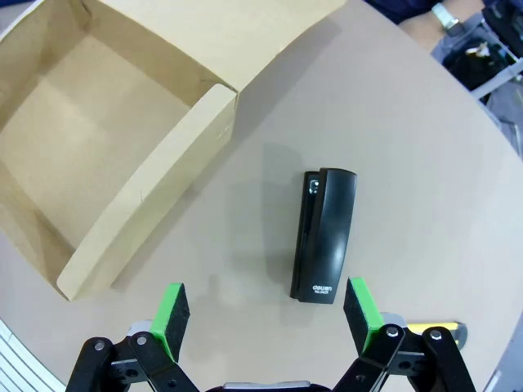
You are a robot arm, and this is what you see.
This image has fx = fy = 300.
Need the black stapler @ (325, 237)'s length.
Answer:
10.9 cm
